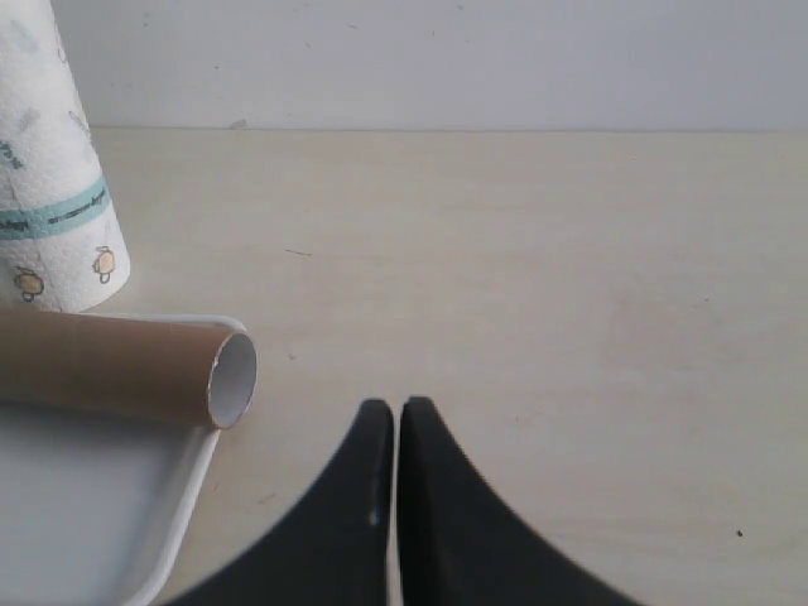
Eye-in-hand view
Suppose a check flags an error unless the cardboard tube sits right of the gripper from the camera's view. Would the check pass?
no
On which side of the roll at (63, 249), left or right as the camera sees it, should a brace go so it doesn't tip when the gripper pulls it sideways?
right
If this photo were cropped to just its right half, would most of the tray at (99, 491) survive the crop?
no
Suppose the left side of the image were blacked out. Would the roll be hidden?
yes
